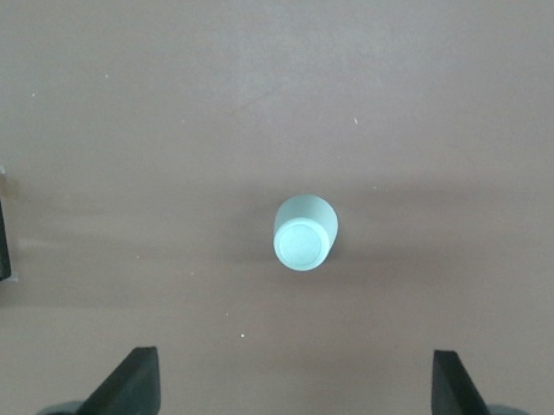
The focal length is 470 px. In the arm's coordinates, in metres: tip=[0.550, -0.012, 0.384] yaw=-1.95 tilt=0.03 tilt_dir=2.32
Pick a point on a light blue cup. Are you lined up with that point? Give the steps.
Light blue cup: pixel (306, 220)
Where the gripper would land: (324, 195)
Gap right in the image: about -0.016 m
Gap up in the image: about -0.012 m
Image right, in the arm's axes = (cos(yaw), sin(yaw)) = (cos(-1.95), sin(-1.95)) = (-0.370, -0.929)
Image up, in the arm's axes = (-sin(yaw), cos(yaw)) = (0.929, -0.370)
Move = gap right * image right + gap up * image up = -0.016 * (-0.370, -0.929) + (-0.012) * (0.929, -0.370) = (-0.005, 0.019) m
Goal = tip + move = (0.550, -0.012) + (-0.005, 0.019) = (0.545, 0.007) m
Length of the move = sqrt((-0.005)^2 + 0.019^2) = 0.01965 m
Lined up (within 0.02 m)? 0.01965 < 0.02, so yes
